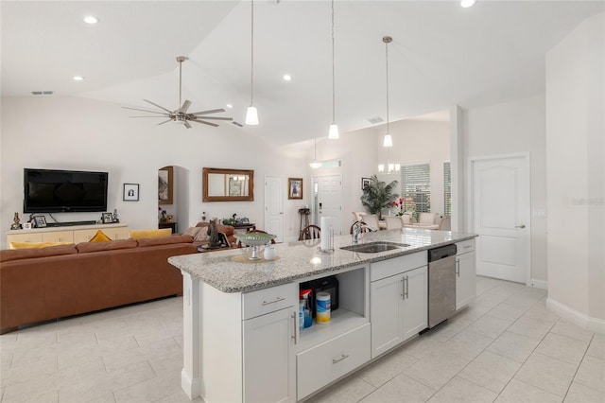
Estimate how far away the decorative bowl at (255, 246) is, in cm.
216.2
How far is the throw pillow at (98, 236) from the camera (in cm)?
422.3
